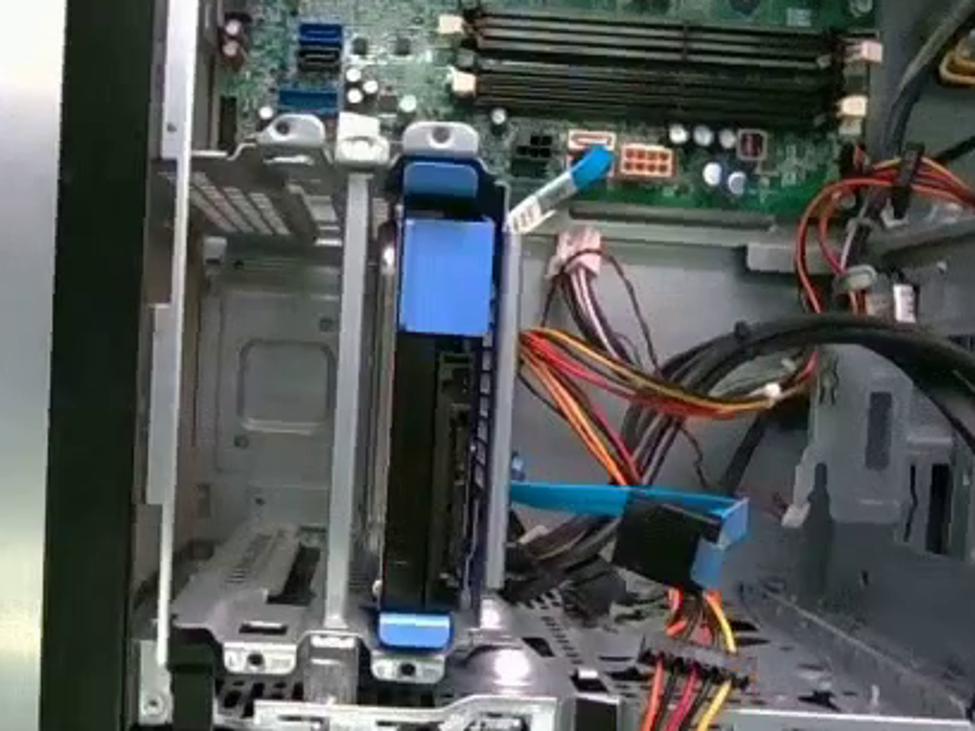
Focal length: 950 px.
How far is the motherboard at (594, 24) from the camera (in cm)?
35.1
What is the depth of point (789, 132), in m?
0.353
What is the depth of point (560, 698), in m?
0.213
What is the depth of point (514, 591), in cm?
31.4
